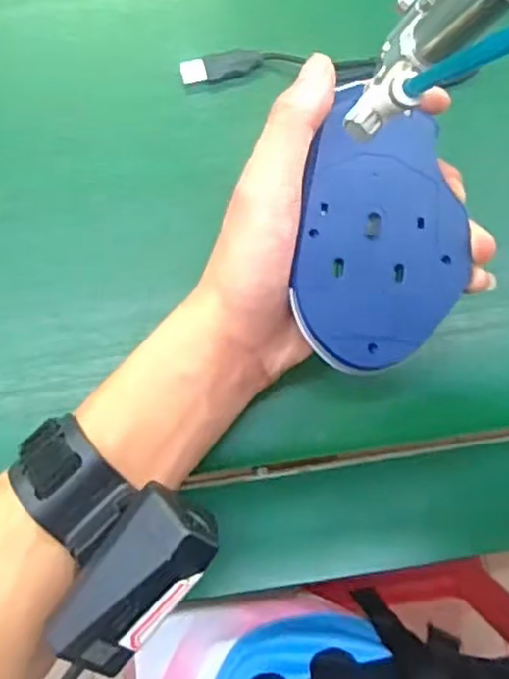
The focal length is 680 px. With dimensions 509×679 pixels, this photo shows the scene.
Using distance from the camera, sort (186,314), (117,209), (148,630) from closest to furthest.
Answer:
(148,630) → (186,314) → (117,209)

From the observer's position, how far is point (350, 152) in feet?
0.902

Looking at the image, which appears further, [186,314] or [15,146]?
[15,146]

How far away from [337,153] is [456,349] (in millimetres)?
141

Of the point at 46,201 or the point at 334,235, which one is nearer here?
the point at 334,235

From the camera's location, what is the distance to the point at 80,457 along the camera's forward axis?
0.900 feet

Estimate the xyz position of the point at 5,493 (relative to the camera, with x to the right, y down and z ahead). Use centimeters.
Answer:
(-10.2, 6.2, 27.9)

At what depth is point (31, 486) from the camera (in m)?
0.276

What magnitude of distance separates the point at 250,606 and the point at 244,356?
1.037 feet

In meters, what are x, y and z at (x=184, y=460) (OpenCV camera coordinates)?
(-0.031, 0.051, 0.298)

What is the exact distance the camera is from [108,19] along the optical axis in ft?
1.282

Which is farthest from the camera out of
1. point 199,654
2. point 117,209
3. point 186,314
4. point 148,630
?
point 199,654

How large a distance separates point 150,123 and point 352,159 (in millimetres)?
156

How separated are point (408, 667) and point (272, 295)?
38.7cm

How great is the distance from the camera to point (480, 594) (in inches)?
34.89

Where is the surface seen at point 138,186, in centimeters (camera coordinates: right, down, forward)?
(-6.8, -8.9, 38.2)

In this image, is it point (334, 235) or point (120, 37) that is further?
point (120, 37)

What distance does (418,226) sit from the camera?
285 millimetres

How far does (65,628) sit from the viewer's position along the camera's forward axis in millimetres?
258

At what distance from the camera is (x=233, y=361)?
29.3cm

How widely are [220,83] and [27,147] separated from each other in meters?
0.120

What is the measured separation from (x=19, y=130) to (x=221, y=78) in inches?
4.86

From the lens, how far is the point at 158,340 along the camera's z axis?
0.936ft
